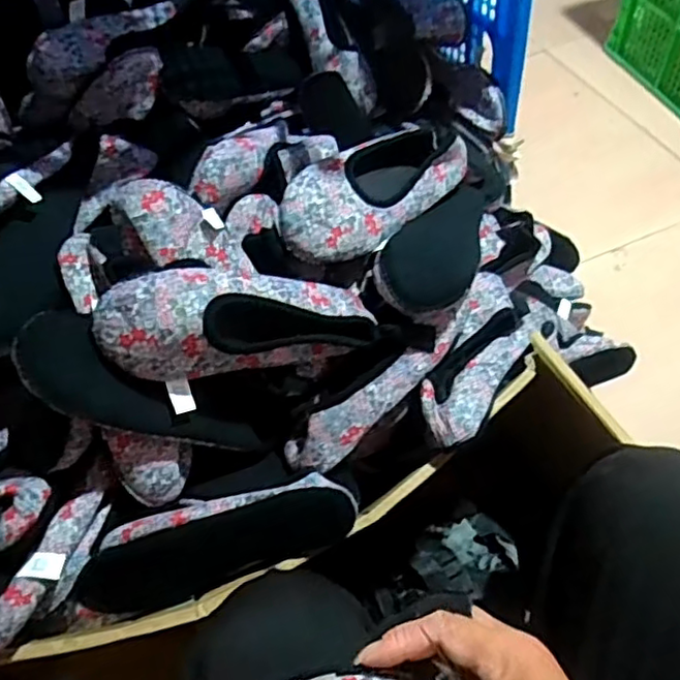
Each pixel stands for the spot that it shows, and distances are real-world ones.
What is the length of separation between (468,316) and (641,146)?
91.5 cm

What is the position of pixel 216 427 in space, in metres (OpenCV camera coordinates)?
(-0.116, 0.082, 0.623)

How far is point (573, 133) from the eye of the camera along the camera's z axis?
140.8 cm

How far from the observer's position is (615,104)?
1.512 metres

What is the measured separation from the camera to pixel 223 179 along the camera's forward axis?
65.3 centimetres

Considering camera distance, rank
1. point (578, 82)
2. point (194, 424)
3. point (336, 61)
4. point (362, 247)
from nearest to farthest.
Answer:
point (194, 424), point (362, 247), point (336, 61), point (578, 82)

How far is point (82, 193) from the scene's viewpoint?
74.5 cm

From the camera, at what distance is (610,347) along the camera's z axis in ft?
2.736

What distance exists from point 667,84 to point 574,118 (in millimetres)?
253

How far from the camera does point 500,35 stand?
2.833 feet

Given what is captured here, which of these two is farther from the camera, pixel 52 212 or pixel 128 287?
pixel 52 212

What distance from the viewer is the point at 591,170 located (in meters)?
1.336

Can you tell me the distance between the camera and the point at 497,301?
0.710 m

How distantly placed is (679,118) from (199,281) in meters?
1.284

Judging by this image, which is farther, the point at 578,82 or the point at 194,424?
the point at 578,82

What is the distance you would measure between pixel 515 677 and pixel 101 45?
0.812 meters

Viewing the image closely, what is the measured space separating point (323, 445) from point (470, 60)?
609mm

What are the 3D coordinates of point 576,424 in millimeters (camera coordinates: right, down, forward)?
(240, 86, 671)

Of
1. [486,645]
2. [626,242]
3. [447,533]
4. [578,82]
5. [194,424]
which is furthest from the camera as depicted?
[578,82]

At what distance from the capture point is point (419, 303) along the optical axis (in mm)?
625

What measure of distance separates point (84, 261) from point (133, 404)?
151mm

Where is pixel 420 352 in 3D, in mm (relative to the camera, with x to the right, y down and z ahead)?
(80, 13, 663)

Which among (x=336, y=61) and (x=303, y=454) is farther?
(x=336, y=61)
